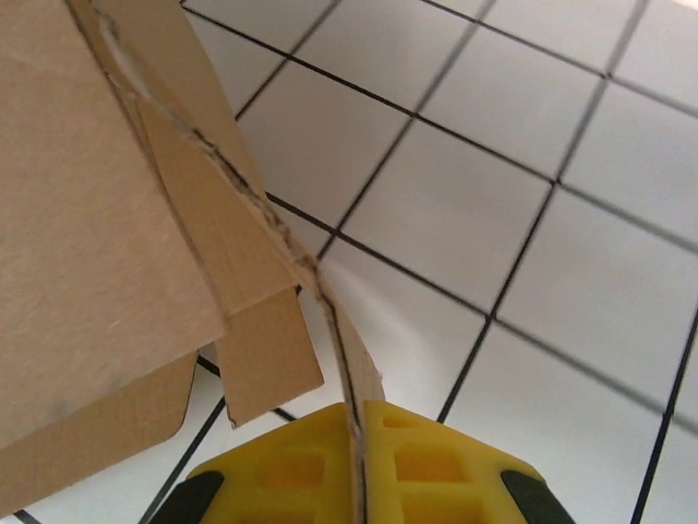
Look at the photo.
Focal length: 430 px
1. How far is point (x=161, y=445) from where the picture was taken? No need to be exact. Write numbers in words.
Twenty-one centimetres
2. How long would a straight line from point (x=479, y=258) to point (x=414, y=394) be? No need to be exact. Write numbers in words.
Nine centimetres
3. Looking at this photo, what's the depth of point (x=360, y=281)? No need to be exact. Write numbers in words.
Twenty-four centimetres
